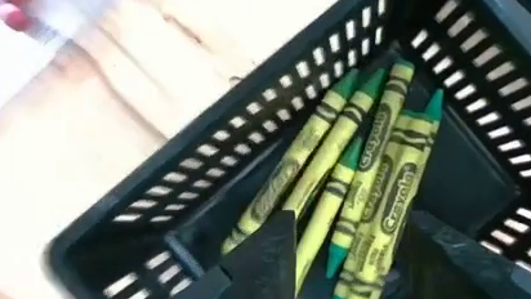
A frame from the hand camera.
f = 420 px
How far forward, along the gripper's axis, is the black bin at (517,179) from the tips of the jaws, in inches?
approximately 2.5 in
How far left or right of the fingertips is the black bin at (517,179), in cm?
right: 7.1 cm
